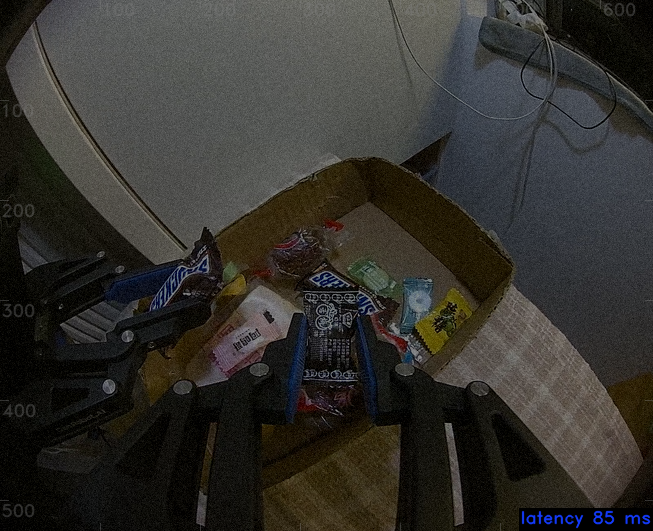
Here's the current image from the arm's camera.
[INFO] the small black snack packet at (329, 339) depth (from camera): 11.8 cm
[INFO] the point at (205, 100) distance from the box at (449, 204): 23.9 cm
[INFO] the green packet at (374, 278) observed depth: 20.0 cm
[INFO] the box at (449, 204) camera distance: 16.7 cm
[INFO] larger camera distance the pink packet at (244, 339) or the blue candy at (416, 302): the blue candy
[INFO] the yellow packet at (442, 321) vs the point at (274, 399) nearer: the point at (274, 399)
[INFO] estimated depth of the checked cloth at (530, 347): 15.3 cm
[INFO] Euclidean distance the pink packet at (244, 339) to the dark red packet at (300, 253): 8.0 cm
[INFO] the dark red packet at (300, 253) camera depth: 19.8 cm
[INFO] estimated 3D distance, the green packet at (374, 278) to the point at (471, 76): 51.5 cm
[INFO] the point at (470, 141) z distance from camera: 49.6 cm
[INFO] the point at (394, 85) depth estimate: 32.1 cm
